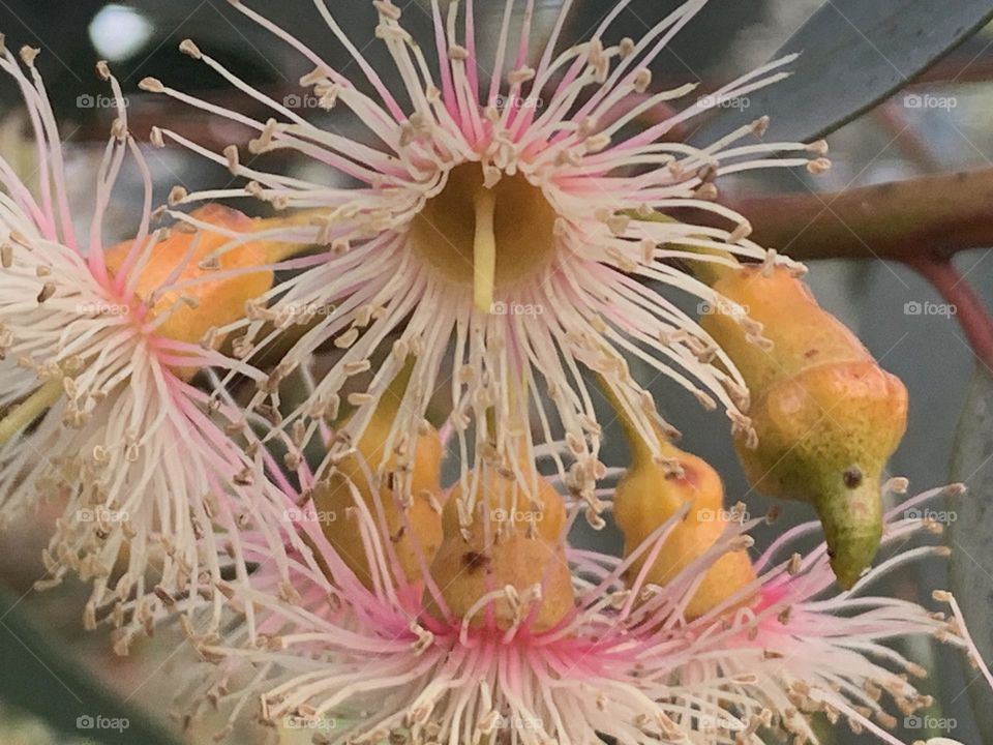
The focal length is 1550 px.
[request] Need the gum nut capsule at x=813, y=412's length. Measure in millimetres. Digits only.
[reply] 20
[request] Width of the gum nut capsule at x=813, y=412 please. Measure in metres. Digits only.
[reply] 0.011
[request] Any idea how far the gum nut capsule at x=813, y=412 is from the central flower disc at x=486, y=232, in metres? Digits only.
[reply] 0.024
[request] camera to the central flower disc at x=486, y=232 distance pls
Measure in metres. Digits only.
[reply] 0.101
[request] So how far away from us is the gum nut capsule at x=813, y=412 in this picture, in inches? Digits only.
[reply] 3.8
